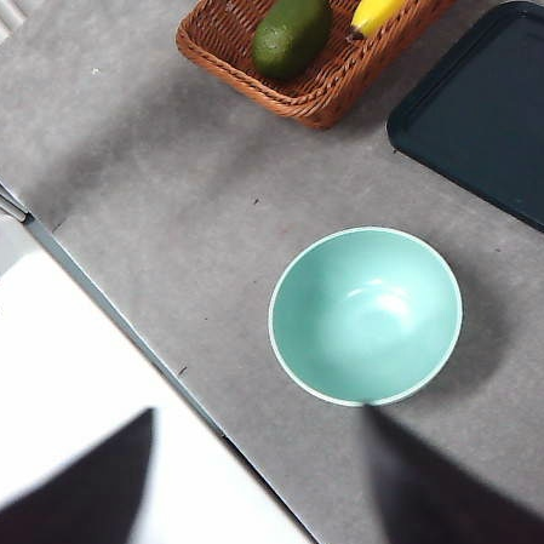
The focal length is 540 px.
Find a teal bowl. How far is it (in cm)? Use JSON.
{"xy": [365, 318], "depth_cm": 39.1}
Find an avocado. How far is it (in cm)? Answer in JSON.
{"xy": [292, 33], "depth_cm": 45.7}
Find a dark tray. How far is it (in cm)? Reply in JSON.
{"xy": [521, 115], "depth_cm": 41.5}
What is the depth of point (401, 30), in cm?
42.2
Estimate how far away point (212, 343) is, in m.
0.434
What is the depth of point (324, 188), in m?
0.456
